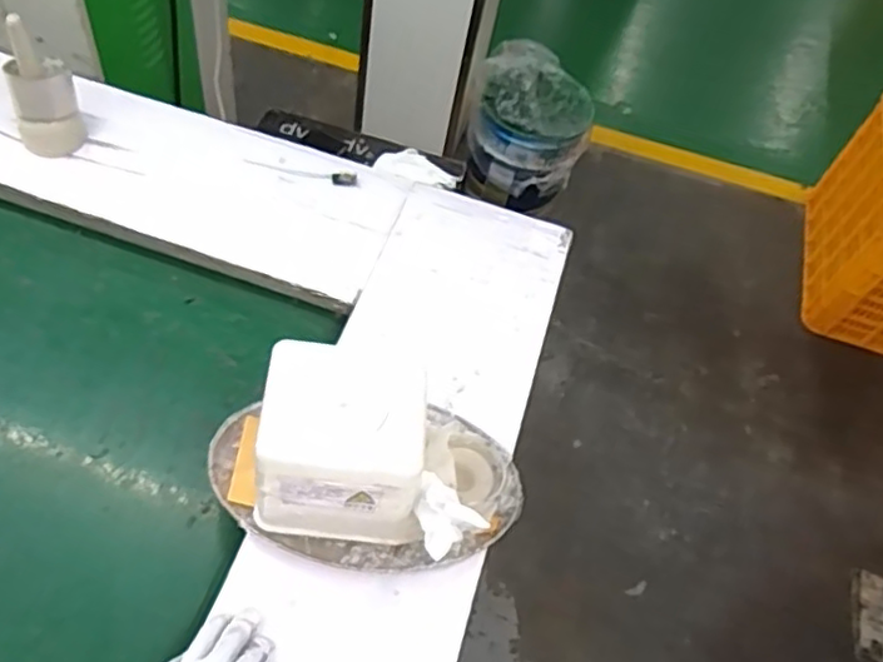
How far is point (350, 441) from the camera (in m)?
0.663
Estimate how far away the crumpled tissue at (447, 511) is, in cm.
69.4
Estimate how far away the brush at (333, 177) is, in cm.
108.1
